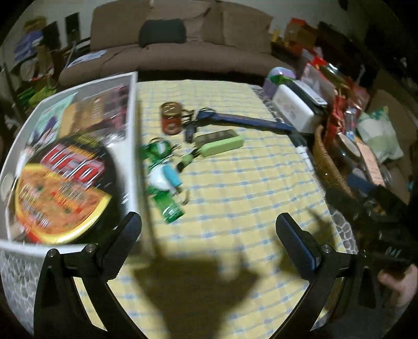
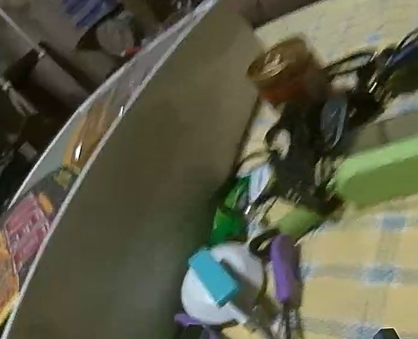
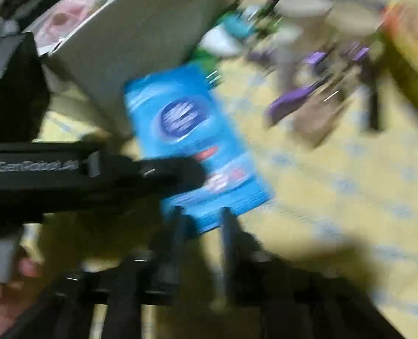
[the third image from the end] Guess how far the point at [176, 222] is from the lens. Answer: 0.240 m
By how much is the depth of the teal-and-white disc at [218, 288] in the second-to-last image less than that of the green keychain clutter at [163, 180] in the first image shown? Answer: 0.093 m
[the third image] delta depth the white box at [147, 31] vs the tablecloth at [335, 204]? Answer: 0.037 m
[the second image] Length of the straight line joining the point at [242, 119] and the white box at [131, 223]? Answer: 0.140 m
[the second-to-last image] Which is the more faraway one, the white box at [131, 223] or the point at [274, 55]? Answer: the point at [274, 55]
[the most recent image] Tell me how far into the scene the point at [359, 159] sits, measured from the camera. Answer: 0.128 m
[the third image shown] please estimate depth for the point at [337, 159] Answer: 0.133 m
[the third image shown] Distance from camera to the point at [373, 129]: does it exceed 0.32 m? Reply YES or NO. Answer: NO
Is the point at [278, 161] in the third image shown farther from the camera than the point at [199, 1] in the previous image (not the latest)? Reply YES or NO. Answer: NO
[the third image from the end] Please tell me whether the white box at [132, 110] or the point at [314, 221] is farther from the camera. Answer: the point at [314, 221]
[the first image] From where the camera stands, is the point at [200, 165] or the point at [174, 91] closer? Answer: the point at [200, 165]
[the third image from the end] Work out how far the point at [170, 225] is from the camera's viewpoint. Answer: 0.235 m
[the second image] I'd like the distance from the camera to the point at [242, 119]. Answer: 0.310 m
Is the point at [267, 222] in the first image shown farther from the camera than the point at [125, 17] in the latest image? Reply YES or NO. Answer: YES
